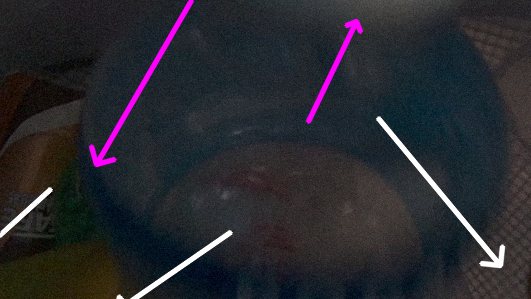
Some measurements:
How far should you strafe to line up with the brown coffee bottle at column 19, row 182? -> left: 14.3 cm
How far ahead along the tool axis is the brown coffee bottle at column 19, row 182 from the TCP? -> 10.4 cm
